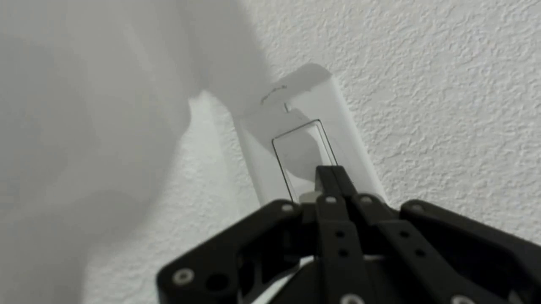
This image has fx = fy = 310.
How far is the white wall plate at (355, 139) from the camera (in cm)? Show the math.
Physical size ≈ 7.5 cm
Opposite edges: (249, 173), (356, 127)
Size in the image = √((356 − 249)² + (173 − 127)²) = 116 px
Depth = focal length × physical size ÷ size in the image = 310 × 7.5 ÷ 116 = 20.0 cm
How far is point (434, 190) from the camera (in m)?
0.171
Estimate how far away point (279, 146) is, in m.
0.201
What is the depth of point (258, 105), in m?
0.212
